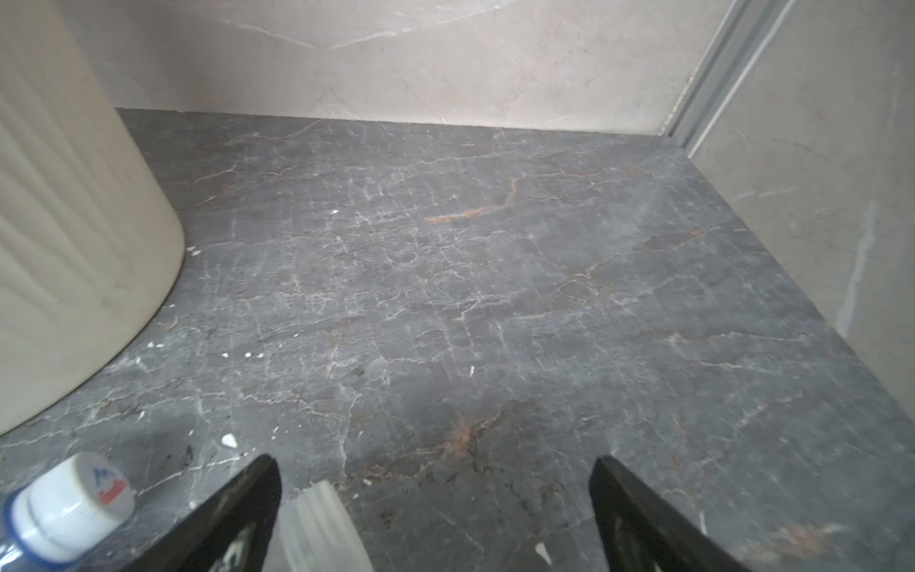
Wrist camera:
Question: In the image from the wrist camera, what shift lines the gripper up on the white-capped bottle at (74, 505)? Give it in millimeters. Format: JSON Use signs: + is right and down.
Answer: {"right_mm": -131, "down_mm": 32}

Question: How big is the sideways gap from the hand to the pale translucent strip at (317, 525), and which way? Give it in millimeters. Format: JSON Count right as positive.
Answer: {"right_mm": -40}

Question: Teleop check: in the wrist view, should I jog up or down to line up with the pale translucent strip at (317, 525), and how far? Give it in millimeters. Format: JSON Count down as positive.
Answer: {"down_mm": 32}

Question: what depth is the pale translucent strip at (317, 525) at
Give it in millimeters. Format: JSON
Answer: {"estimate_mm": 111}

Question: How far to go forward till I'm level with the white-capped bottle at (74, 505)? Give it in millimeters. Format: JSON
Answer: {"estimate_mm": 10}

